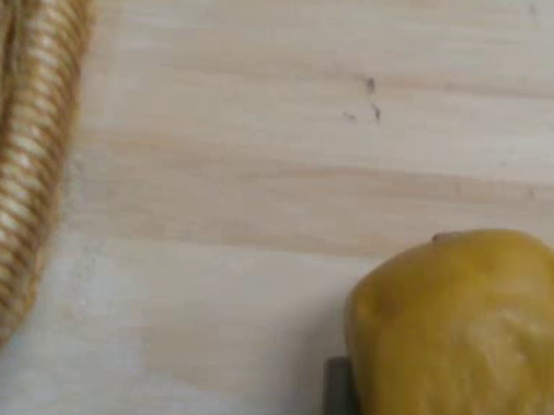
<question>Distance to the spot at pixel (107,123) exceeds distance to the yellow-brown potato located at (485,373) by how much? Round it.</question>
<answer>0.09 m</answer>
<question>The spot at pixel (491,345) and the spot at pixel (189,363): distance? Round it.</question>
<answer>0.09 m</answer>
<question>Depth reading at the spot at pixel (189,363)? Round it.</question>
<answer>0.22 m</answer>
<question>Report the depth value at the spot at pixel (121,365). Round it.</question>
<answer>0.22 m</answer>
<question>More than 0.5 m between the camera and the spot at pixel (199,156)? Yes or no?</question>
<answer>no</answer>
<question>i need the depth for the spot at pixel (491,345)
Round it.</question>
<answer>0.15 m</answer>
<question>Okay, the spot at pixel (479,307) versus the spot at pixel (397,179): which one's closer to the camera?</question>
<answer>the spot at pixel (479,307)</answer>
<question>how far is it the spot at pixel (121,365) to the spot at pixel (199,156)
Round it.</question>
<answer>0.06 m</answer>
